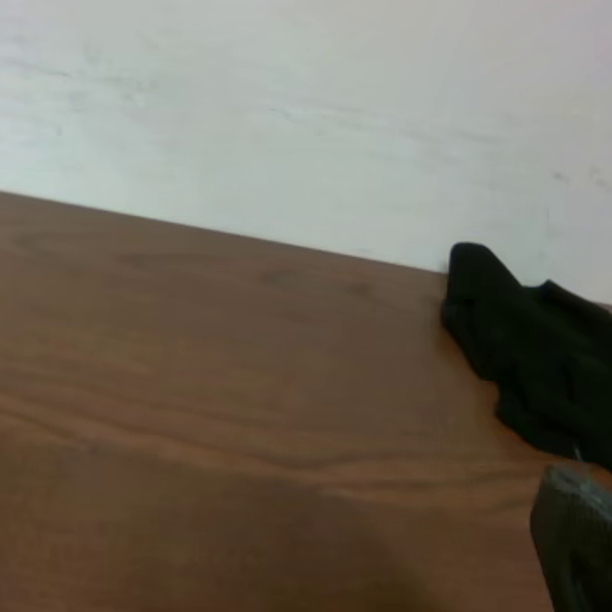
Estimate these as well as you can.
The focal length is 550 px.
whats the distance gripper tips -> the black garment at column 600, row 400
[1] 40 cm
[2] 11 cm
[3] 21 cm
1
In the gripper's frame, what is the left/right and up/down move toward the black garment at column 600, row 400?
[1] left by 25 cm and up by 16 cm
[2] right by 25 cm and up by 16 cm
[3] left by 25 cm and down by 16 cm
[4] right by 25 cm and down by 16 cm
4
